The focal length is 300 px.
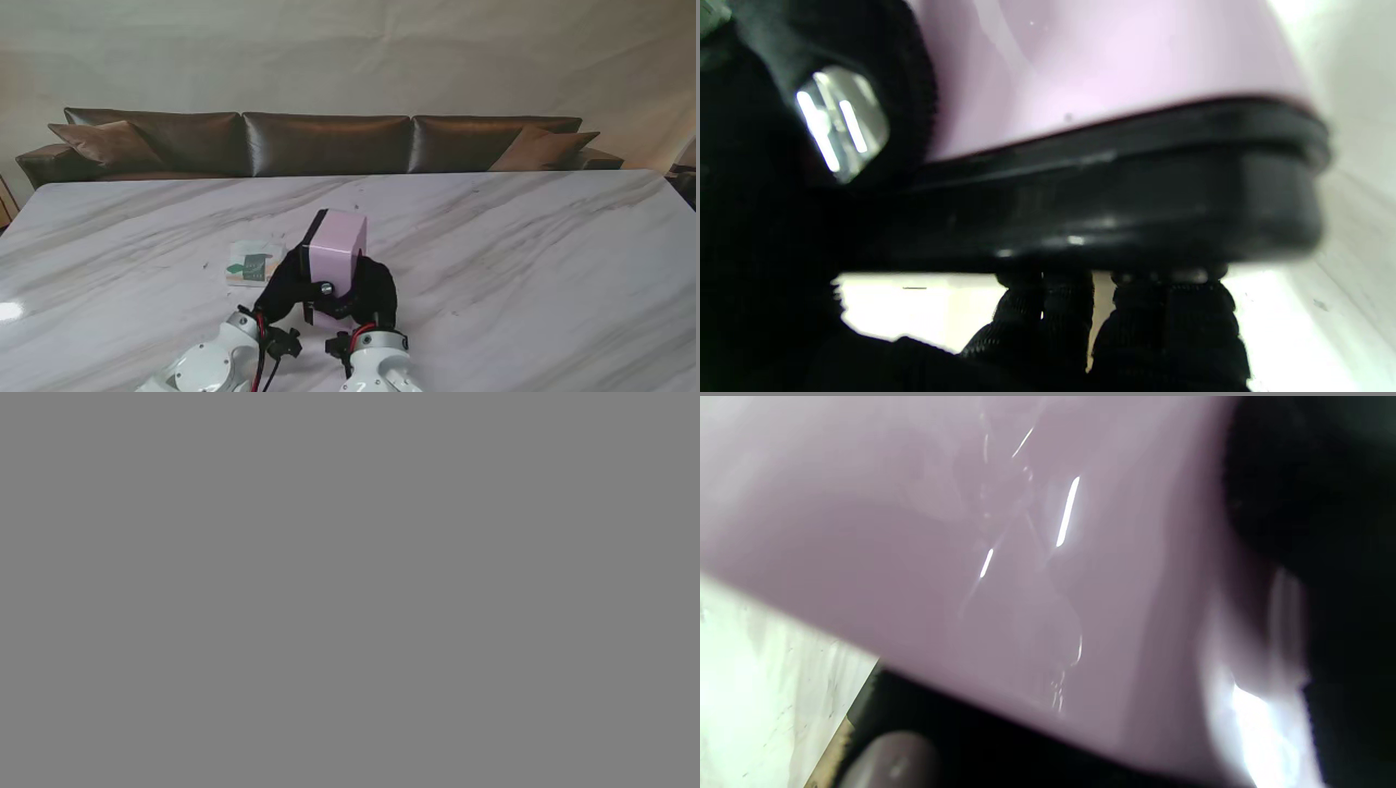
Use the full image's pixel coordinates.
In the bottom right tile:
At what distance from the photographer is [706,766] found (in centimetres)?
22.8

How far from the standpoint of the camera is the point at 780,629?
22.3cm

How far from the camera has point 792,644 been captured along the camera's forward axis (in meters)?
0.25

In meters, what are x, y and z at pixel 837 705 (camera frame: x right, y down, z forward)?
(-0.317, 0.170, 0.446)

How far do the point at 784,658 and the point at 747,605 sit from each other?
96mm

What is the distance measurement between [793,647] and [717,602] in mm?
113

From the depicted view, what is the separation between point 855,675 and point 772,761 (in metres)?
0.14

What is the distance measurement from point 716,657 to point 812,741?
35.0 cm

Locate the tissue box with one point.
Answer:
(971, 560)

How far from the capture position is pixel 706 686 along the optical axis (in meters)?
0.18

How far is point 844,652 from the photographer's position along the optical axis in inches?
14.20

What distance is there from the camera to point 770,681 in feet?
0.81

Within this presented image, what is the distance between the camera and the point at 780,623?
8.61 inches

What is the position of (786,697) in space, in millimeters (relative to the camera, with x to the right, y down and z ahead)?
(-256, 102, 287)

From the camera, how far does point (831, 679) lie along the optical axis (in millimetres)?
371
